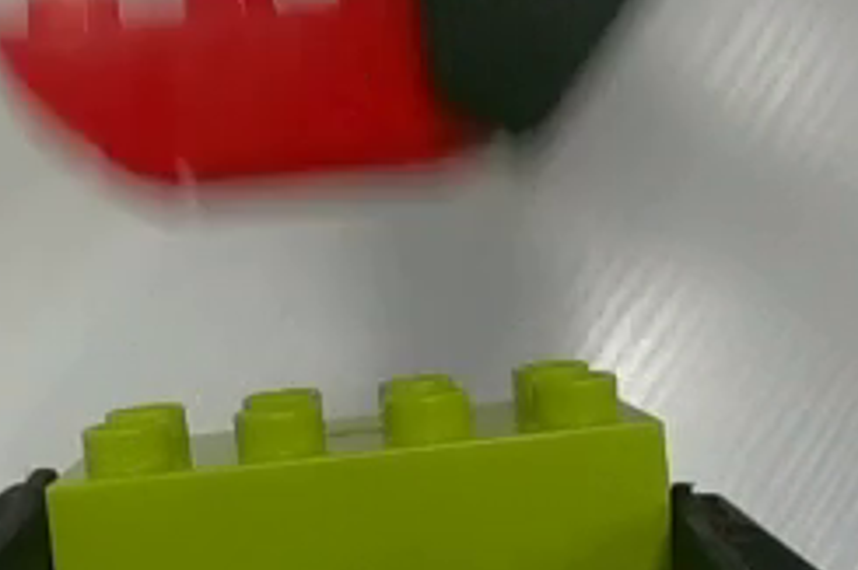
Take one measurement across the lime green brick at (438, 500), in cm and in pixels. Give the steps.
True size ~ 6.2 cm
Opposite edges: (55, 543), (664, 475)
Size in pixels = sqrt((664 - 55)**2 + (543 - 475)**2) = 613 px
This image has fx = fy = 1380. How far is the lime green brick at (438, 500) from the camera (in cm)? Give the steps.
Depth = focal length * true size / size in pixels = 1380 * 6.2 / 613 = 14.0 cm
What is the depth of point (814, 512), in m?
0.335
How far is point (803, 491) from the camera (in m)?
0.336
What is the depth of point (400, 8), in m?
0.138
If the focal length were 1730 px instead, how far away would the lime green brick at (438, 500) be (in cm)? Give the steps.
Depth = focal length * true size / size in pixels = 1730 * 6.2 / 613 = 17.5 cm
